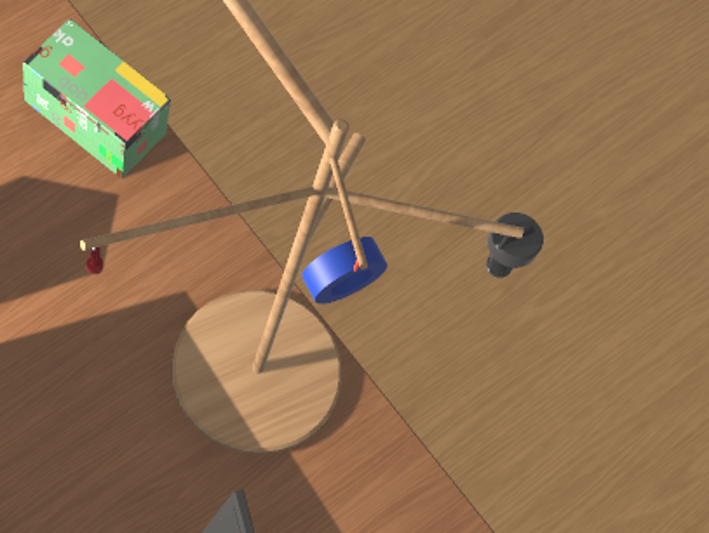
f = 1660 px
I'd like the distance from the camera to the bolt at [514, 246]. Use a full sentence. Along the camera's viewing axis, the bolt at [514, 246] is 1.20 metres out.
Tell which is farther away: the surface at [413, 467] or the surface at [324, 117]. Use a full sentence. Between the surface at [413, 467] and the surface at [324, 117], the greater distance from the camera belongs to the surface at [413, 467].
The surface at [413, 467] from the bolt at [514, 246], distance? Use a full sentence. The distance separating the surface at [413, 467] and the bolt at [514, 246] is roughly 0.38 metres.
